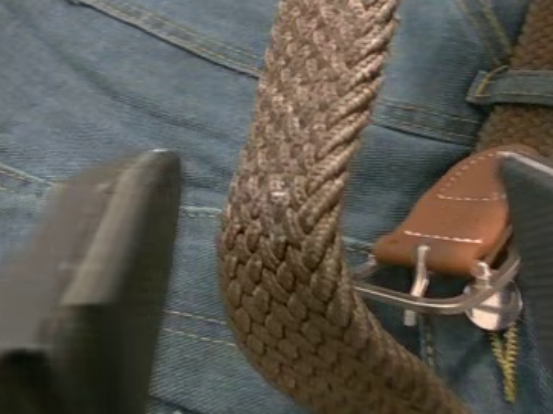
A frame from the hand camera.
the spot at pixel <550, 42> depth from viewpoint	213 millimeters
point-to-point distance the spot at pixel <425, 101>–the spot at pixel <223, 67>	88 millimeters
far object the spot at pixel <536, 164> vs the spot at pixel <425, 101>	the spot at pixel <425, 101>
the spot at pixel <208, 89> depth from viewpoint	254 millimeters
